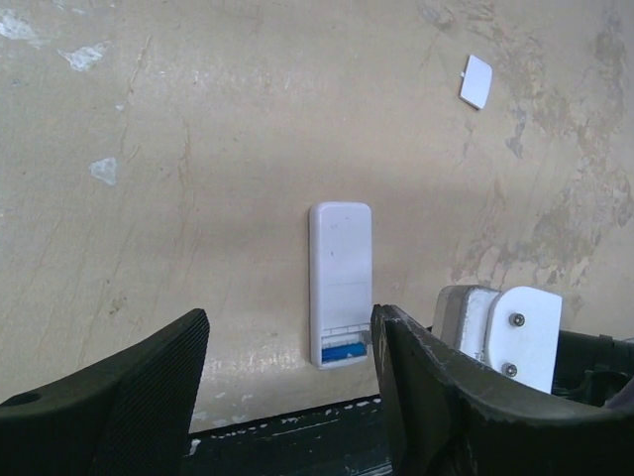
Does point [178, 40] or point [364, 44] sit farther from the camera?
a: point [178, 40]
b: point [364, 44]
b
Does point [618, 134] or point [10, 355] sit farther from the camera?
a: point [618, 134]
b: point [10, 355]
a
Distance of point [289, 110] from the lens?
a: 29.7 inches
b: 13.2 inches
c: 19.8 inches
b
Depth of point [478, 90] from the viewer?
a: 17.4 inches
b: 8.7 inches
a
